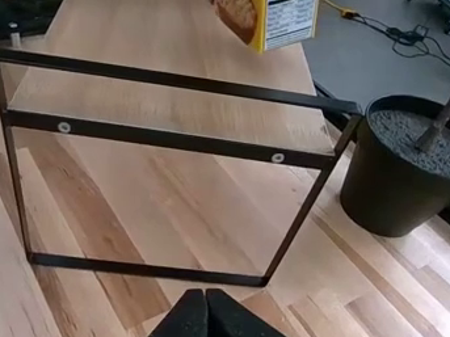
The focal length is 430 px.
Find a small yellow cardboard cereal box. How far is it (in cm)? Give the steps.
Position in the image: (269, 20)
Opposite edges: (225, 24), (314, 24)
Span in pixels = 314 − 225 = 89 px
Physical span ≈ 6.4 cm
Depth = focal length × physical span / span in pixels = 430 × 6.4 / 89 = 30.9 cm
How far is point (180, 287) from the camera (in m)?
0.359
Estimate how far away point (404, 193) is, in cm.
37.1
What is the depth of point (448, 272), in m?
0.410
